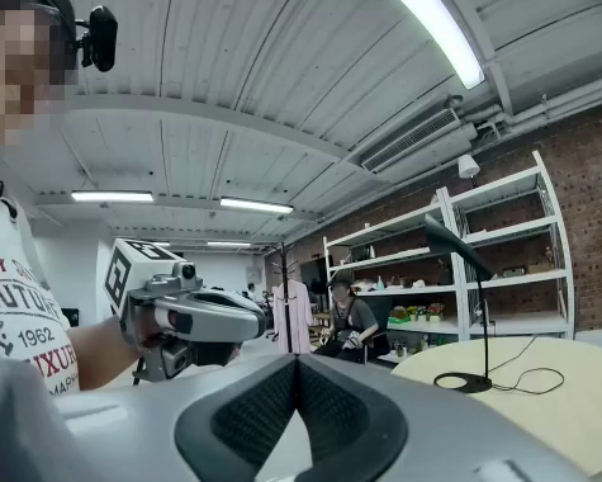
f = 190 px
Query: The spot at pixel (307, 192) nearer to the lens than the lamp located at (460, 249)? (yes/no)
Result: no
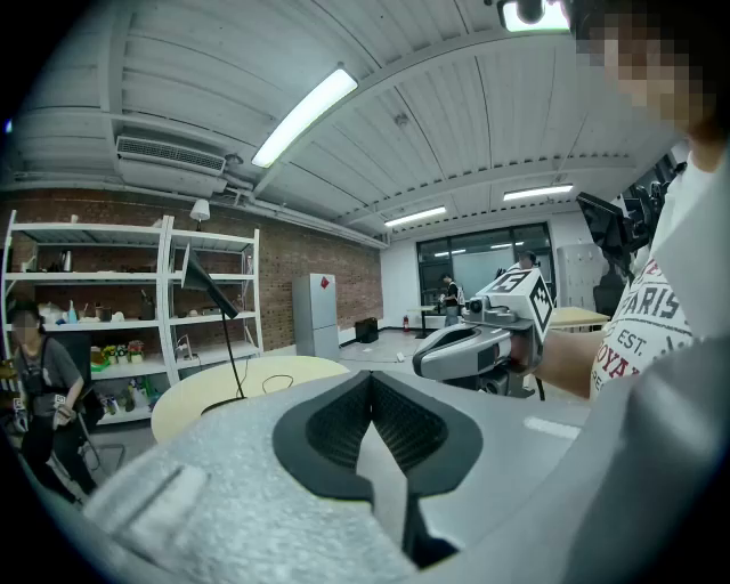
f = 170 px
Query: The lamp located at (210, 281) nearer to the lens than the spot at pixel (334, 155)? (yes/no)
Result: yes
